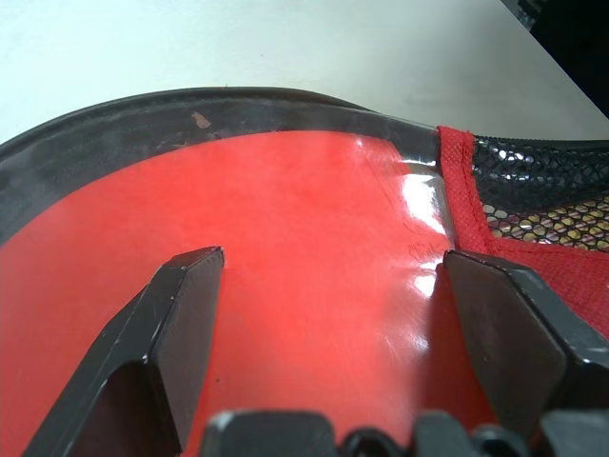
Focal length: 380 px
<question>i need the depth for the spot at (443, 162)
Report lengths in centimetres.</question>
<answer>12.6 centimetres</answer>
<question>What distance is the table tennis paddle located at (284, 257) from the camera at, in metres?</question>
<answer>0.111 metres</answer>
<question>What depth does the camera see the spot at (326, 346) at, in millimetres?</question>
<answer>97 millimetres</answer>
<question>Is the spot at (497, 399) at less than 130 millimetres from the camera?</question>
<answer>yes</answer>
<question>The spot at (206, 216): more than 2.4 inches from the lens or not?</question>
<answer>yes</answer>
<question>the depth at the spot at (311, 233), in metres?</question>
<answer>0.116 metres</answer>
